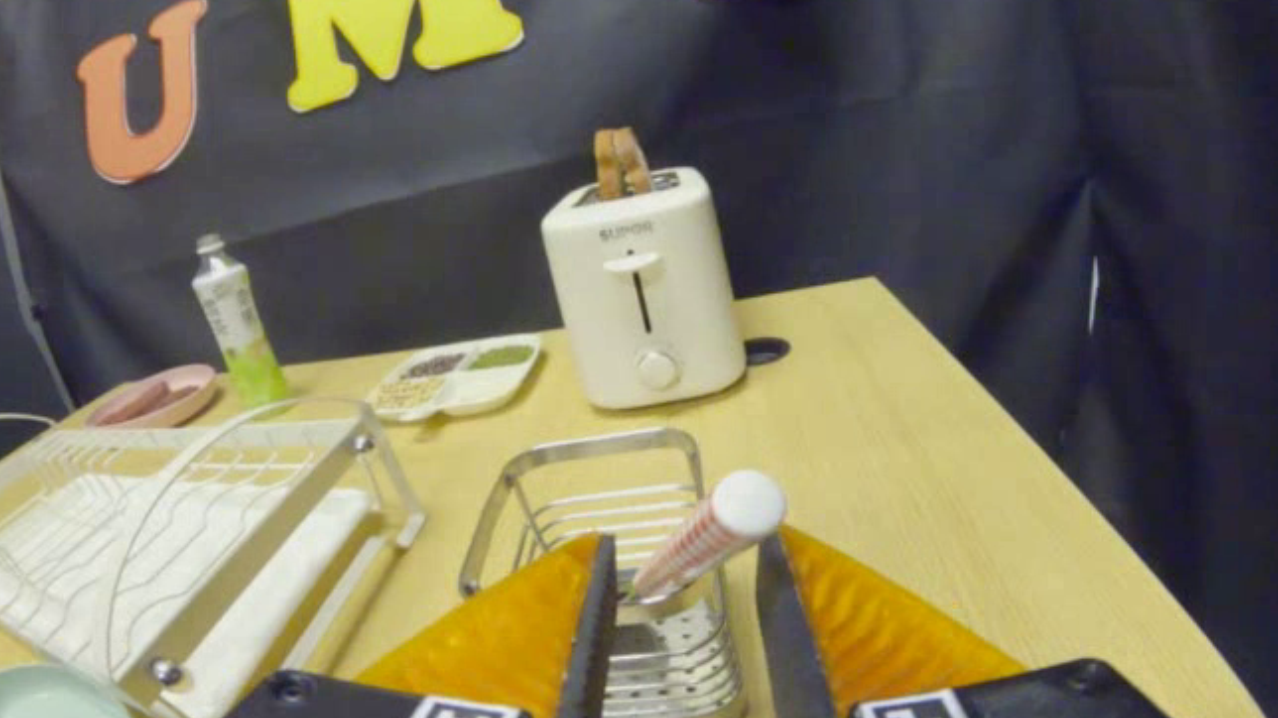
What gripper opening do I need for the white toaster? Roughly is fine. 12 cm
